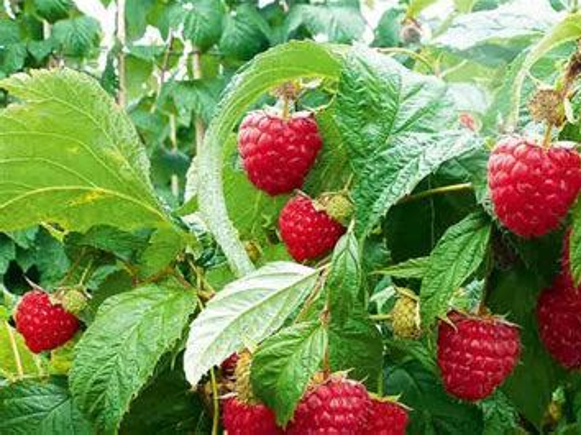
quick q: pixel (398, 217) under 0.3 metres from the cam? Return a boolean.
False
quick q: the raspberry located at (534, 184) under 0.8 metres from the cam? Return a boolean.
True
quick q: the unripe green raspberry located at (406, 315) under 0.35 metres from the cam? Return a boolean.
False
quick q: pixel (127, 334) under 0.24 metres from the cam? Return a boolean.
False
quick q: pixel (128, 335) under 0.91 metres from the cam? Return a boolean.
True
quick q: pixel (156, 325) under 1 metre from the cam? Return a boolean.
True
